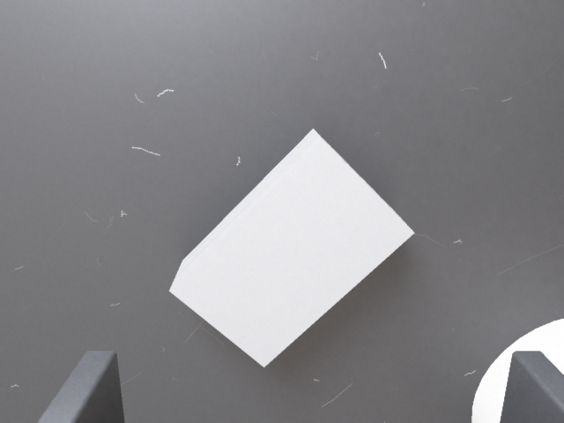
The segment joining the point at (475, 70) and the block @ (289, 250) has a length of 11.2cm.
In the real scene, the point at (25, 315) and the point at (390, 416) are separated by 19.8cm, point to point.
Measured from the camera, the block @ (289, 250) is 18.0cm away.
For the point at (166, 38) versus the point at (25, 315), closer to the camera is the point at (166, 38).
